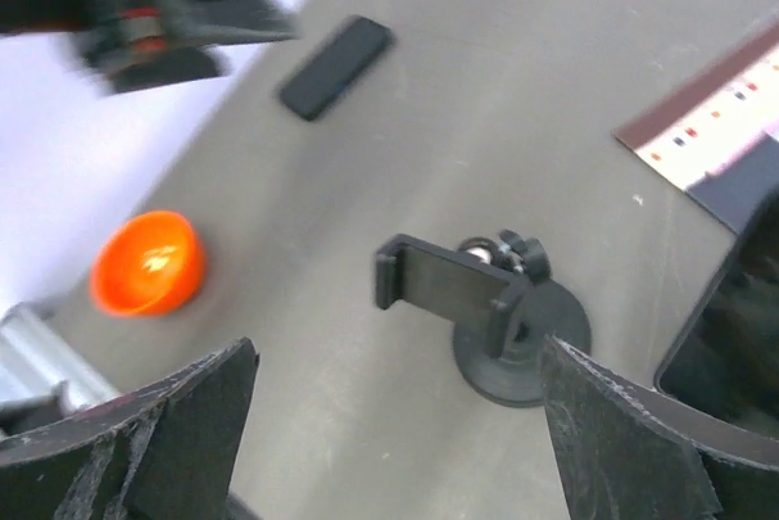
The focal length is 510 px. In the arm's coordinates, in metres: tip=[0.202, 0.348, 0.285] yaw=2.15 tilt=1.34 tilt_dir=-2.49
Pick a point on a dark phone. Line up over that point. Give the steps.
Dark phone: at (757, 302)
Going straight down, the gripper lands at: (500, 459)
Gap right in the image ≈ 0.155 m
Gap up in the image ≈ 0.059 m
Image right, in the arm's axes = (cos(yaw), sin(yaw)) = (cos(2.15), sin(2.15)) = (-0.547, 0.837)
Image up, in the arm's axes = (-sin(yaw), cos(yaw)) = (-0.837, -0.547)
Move = gap right × image right + gap up × image up = 0.155 × (-0.547, 0.837) + 0.059 × (-0.837, -0.547) = (-0.134, 0.097) m
Goal = tip + move = (0.202, 0.348) + (-0.134, 0.097) = (0.068, 0.445) m
Distance to move = √((-0.134)² + 0.097²) = 0.165 m
Lined up before the move (within 0.02 m)? 0.165 ≥ 0.02, so no
